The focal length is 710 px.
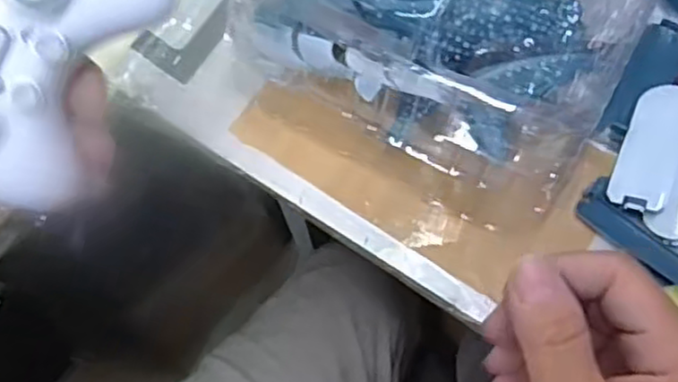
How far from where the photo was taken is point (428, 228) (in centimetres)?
41.5

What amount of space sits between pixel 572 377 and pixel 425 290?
0.498 feet

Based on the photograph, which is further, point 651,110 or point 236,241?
point 236,241

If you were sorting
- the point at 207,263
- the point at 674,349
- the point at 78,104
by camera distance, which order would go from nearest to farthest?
the point at 674,349
the point at 78,104
the point at 207,263

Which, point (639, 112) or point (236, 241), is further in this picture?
point (236, 241)

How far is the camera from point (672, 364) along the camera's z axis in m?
0.247

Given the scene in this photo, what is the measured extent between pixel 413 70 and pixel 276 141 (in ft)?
0.317

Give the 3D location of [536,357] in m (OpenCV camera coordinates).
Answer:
(0.071, 0.059, 0.252)

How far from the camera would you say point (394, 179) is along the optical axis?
41.9 cm

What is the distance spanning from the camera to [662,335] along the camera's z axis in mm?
250

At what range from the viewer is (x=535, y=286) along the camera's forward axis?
0.263 meters

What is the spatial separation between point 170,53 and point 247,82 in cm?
4.9

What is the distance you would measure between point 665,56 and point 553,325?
246 millimetres

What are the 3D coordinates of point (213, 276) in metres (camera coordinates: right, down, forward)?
(-0.156, 0.107, 0.915)

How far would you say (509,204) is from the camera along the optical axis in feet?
1.306

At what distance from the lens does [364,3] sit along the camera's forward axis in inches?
15.06

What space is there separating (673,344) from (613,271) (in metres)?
0.033

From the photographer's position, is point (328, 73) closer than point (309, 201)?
Yes

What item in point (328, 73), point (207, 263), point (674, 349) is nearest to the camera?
point (674, 349)

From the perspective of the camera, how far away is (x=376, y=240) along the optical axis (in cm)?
40.3

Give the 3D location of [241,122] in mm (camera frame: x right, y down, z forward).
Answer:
(-56, -40, 419)

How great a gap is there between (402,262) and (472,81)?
10.8 cm

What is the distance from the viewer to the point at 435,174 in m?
0.413
